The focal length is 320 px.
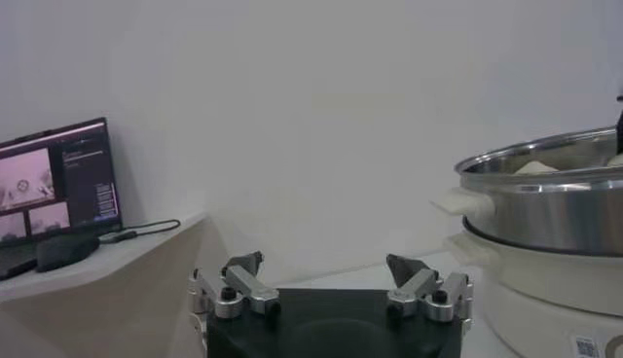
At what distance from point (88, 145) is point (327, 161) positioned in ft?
1.799

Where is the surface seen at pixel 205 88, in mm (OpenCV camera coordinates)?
(-240, -207, 716)

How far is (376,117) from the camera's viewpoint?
0.687 m

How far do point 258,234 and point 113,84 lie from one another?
19.12 inches

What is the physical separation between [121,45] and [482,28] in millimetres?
791

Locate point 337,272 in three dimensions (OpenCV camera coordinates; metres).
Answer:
(0.054, 0.207, 0.718)

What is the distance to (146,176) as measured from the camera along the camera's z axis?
749mm

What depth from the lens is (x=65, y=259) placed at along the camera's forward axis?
463 millimetres

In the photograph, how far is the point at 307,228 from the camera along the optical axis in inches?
28.51

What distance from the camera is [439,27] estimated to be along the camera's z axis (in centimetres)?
65.8

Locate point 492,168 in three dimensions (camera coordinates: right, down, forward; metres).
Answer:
(0.255, -0.016, 0.453)

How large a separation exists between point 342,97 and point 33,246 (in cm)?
76.9

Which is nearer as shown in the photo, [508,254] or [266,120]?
[508,254]

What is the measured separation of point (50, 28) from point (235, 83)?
46.4 cm

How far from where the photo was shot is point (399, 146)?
2.259 feet

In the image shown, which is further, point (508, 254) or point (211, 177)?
point (211, 177)

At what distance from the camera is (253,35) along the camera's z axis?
0.696 m

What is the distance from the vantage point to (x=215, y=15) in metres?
0.700

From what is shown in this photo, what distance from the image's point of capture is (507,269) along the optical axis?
337 mm

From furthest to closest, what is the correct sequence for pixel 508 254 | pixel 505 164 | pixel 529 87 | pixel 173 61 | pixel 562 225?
pixel 173 61 > pixel 529 87 > pixel 505 164 > pixel 508 254 > pixel 562 225

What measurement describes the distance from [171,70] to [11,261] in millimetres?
568

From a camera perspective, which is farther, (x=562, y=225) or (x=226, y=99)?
(x=226, y=99)

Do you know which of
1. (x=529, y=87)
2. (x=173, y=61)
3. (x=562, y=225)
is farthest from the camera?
(x=173, y=61)
